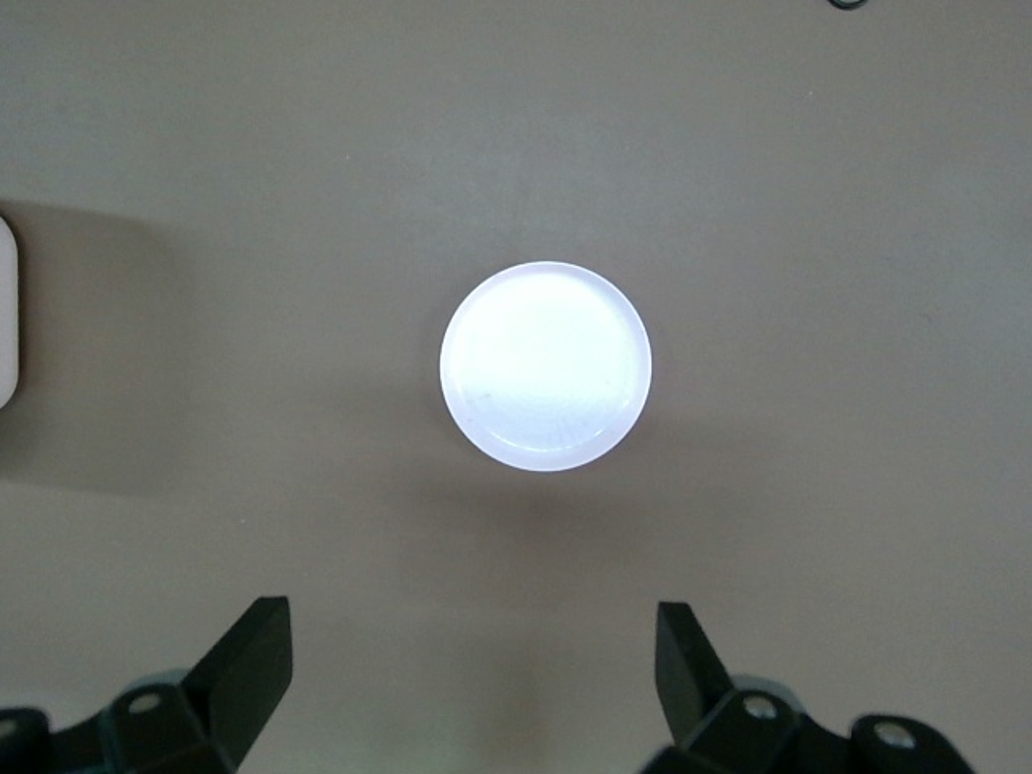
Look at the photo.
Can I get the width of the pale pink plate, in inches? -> 7.4 in
